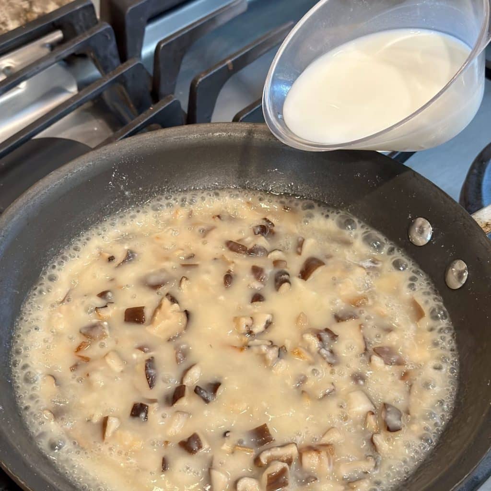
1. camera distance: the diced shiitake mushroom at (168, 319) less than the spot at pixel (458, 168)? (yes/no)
yes
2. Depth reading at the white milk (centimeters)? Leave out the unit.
39.8
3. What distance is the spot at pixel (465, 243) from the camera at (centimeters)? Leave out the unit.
38.8
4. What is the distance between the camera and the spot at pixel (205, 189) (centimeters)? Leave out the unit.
45.1
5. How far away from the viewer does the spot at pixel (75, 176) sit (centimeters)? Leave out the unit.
41.0
